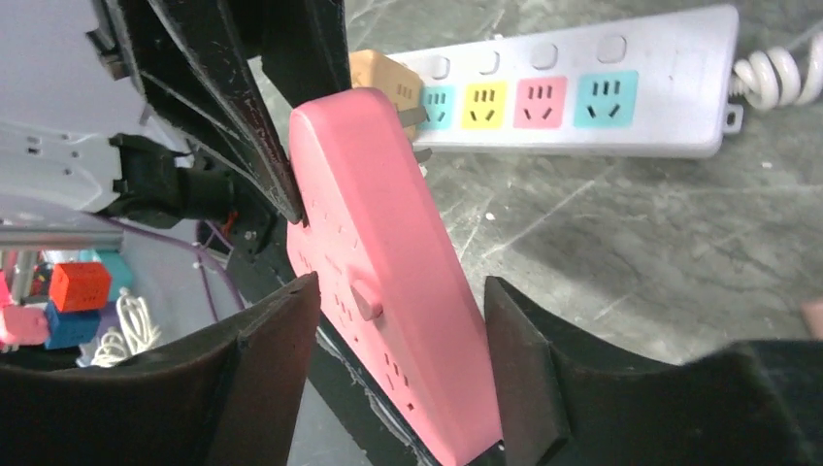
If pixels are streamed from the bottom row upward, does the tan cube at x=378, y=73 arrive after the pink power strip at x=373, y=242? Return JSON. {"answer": "yes"}
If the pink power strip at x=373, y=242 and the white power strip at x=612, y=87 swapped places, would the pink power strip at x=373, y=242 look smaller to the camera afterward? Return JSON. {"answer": "yes"}
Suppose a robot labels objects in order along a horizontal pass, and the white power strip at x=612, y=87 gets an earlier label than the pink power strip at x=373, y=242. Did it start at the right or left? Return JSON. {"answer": "right"}
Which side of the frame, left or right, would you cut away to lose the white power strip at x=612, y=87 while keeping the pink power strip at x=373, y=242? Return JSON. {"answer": "right"}
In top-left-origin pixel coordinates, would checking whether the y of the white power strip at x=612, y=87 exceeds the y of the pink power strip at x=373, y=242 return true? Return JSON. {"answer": "no"}
